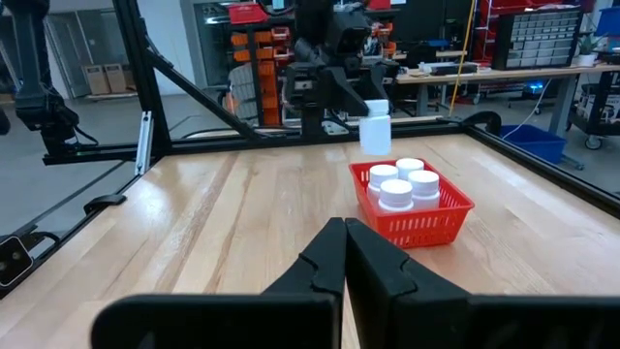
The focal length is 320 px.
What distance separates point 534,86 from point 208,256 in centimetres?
424.5

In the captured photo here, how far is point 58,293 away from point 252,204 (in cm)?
25.6

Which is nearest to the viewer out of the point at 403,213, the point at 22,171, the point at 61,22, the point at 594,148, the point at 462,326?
the point at 462,326

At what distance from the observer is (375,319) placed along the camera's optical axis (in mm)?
69

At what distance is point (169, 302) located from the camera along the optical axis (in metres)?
0.035

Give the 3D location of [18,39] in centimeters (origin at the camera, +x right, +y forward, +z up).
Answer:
(-60.4, 64.1, 28.1)

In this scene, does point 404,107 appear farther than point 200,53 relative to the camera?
No

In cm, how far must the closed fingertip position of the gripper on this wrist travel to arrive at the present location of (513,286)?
28.7

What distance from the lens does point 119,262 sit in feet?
1.250

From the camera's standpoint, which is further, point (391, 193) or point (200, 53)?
point (200, 53)

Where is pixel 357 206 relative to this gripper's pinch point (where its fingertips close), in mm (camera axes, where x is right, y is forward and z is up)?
(59, 357, -27)

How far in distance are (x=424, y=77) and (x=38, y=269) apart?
2.205 meters

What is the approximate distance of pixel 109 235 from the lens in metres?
0.441

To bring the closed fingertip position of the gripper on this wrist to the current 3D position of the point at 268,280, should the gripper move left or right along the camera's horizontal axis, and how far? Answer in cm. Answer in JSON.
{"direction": "left", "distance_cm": 5.6}

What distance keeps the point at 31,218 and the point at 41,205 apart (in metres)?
0.249

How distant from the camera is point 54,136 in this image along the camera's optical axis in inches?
28.41

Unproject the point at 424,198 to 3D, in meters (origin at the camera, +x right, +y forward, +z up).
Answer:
(0.131, 0.362, -0.026)

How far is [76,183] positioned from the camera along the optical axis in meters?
2.842

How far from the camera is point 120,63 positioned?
5.088m

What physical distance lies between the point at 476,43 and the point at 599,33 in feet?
4.102

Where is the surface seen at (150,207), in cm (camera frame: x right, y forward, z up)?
(-26.2, 50.7, -5.3)

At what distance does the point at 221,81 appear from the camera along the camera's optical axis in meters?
5.084

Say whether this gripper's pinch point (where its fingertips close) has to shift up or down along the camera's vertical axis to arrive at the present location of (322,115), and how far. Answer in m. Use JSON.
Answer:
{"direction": "up", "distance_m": 0.158}

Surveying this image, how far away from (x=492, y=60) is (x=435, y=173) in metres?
2.372

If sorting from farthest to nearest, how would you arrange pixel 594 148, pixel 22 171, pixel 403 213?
pixel 22 171 → pixel 594 148 → pixel 403 213

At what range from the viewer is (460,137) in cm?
72.1

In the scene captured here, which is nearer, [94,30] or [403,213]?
[403,213]
